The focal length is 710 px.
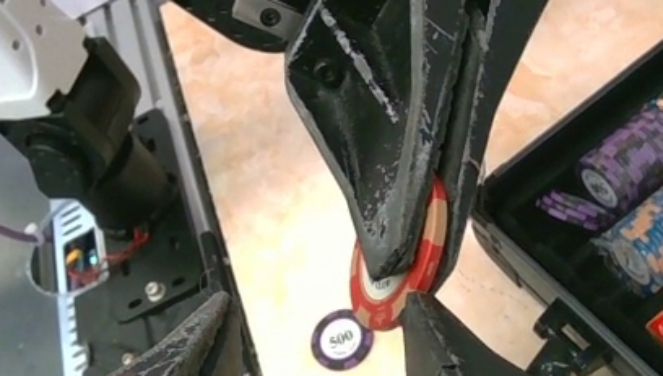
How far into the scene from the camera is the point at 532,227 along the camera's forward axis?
1.282ft

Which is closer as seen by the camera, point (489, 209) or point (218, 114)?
point (489, 209)

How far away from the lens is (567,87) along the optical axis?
48.2cm

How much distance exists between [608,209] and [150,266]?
31.6 centimetres

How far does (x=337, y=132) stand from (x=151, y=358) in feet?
0.309

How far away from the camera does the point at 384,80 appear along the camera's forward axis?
0.582ft

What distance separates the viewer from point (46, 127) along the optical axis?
436 millimetres

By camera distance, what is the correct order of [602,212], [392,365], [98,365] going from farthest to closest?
[98,365]
[392,365]
[602,212]

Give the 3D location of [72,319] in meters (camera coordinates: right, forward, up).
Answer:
(-0.189, 0.513, -0.097)

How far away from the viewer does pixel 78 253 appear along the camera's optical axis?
0.552 metres

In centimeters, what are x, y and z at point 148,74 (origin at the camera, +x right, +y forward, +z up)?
(-17.1, 66.6, 10.6)

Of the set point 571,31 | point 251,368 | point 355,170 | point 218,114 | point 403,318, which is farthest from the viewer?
point 218,114

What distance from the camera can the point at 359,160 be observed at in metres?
0.175

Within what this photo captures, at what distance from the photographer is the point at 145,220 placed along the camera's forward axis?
0.531m

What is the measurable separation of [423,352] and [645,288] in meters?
0.278

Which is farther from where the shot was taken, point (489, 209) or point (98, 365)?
point (98, 365)

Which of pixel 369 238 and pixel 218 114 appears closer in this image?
pixel 369 238

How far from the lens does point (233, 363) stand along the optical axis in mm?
134

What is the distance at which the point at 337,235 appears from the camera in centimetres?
48.0

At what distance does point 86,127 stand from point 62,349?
0.544 feet

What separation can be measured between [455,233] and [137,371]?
3.02 inches

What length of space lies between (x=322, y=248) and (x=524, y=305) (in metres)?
0.142

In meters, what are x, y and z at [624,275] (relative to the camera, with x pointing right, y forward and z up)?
(0.151, 0.356, -0.045)
